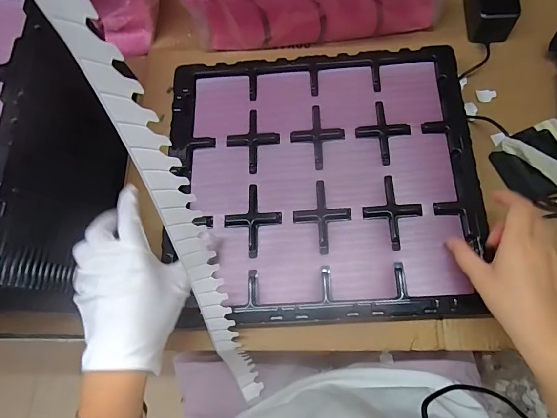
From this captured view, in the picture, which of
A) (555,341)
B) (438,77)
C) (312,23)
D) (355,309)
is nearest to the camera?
(555,341)

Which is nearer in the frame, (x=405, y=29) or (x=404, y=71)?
(x=404, y=71)

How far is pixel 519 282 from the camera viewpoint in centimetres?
29.2

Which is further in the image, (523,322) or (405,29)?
(405,29)

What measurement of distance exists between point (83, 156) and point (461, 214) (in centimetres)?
42.8

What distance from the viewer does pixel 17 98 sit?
1.176ft

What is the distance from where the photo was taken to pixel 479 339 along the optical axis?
380 mm

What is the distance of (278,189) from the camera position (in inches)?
17.38

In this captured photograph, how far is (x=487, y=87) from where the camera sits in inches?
18.51

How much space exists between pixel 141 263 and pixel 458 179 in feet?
1.17

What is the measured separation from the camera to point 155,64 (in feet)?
1.82

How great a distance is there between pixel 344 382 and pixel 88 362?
12.64 inches

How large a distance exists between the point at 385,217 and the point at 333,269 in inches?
3.38

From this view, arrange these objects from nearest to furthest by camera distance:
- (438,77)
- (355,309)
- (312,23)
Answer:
(355,309)
(438,77)
(312,23)

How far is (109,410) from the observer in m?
0.32

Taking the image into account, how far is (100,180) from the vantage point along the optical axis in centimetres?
44.2

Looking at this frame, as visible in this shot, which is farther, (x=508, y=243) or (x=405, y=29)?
(x=405, y=29)

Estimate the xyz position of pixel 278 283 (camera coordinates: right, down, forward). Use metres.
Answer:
(0.001, 0.085, 0.410)

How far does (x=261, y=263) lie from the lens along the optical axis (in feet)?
1.37

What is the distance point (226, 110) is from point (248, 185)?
0.11 meters

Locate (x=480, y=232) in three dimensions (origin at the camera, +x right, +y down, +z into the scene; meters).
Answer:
(0.226, 0.026, 0.384)

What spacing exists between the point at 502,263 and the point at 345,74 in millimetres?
301

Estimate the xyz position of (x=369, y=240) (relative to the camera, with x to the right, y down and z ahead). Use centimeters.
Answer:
(10.6, 3.7, 40.6)
